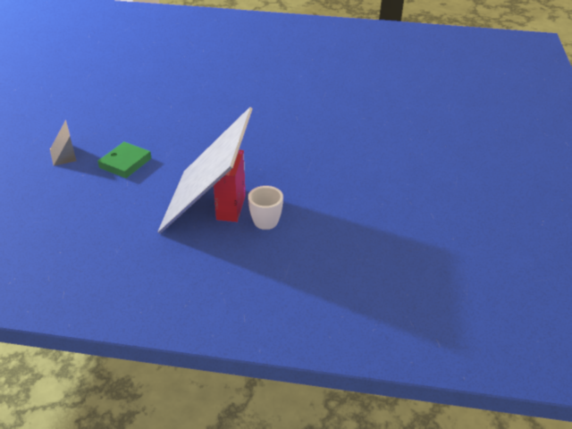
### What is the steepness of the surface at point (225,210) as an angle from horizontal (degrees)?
90

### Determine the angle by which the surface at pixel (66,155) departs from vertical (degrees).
0

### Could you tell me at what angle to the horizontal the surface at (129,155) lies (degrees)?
0

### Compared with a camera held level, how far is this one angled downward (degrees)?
41

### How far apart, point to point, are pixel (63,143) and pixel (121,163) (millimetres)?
101

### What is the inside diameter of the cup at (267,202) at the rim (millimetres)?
41

